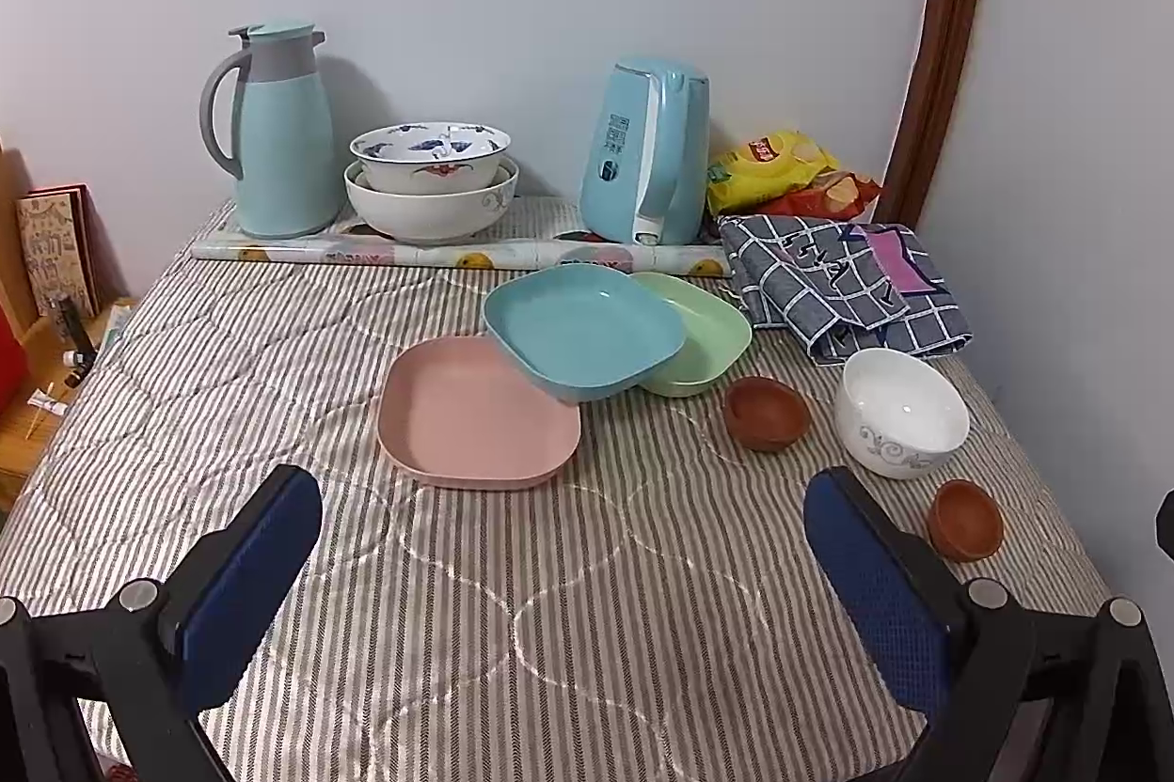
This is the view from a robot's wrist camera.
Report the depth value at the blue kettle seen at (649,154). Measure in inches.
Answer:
~22.8 in
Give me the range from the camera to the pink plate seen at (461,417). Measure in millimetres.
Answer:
~425 mm
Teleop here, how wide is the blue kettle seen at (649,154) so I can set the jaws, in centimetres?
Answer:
~12.9 cm
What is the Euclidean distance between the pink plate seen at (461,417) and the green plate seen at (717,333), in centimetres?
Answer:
~25.1 cm
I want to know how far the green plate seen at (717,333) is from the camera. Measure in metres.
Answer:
~0.530 m
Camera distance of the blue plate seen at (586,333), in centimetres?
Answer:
~46.7 cm
